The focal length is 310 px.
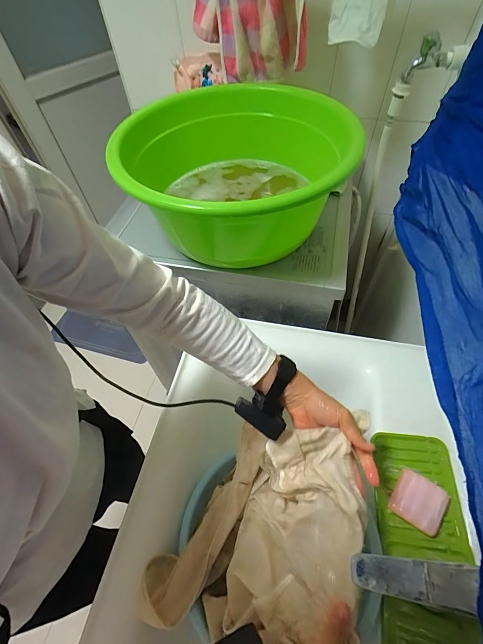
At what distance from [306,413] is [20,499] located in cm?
32.2

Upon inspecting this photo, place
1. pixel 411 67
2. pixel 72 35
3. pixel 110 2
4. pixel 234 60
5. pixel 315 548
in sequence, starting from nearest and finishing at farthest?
pixel 315 548 → pixel 411 67 → pixel 234 60 → pixel 110 2 → pixel 72 35

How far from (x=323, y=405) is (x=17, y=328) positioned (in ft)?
1.146

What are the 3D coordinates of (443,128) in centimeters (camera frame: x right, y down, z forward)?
(16.4, -15.7, 25.3)

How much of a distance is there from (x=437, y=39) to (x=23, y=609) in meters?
1.096

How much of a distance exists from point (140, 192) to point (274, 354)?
0.316 m

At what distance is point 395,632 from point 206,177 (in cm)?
84.5

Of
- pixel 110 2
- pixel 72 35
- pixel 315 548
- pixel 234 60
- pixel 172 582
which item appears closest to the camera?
pixel 315 548

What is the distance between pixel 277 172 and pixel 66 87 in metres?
0.992

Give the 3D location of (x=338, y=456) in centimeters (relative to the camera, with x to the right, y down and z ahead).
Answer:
(12.3, 17.0, 39.6)

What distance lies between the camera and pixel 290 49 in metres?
0.668

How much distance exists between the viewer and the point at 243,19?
2.015 ft

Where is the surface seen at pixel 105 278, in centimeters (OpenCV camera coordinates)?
(-12.7, -4.1, 29.1)

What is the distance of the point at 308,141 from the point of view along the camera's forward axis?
27.16 inches

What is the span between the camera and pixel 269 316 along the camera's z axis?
712 millimetres

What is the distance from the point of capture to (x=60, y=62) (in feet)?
3.664

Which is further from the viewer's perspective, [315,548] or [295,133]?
[295,133]

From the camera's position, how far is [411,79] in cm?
64.7

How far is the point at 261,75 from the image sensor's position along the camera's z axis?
713 mm

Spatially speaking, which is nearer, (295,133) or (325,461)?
(325,461)

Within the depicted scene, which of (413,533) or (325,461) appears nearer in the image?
(325,461)

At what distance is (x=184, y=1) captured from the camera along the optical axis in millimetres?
692

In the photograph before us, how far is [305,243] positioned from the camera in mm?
661
